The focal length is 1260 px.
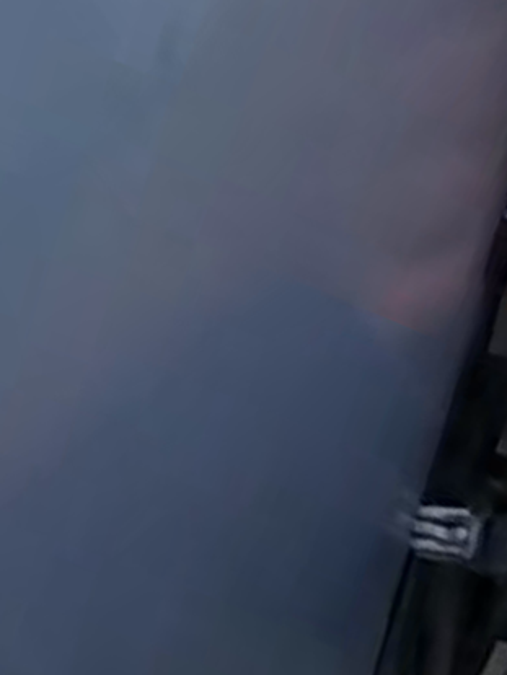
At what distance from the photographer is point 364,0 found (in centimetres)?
70.2

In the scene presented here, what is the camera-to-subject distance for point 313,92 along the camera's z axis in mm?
706

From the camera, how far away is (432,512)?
1.057ft

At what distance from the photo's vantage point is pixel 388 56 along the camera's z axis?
71.3cm

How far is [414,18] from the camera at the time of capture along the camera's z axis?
0.704 meters
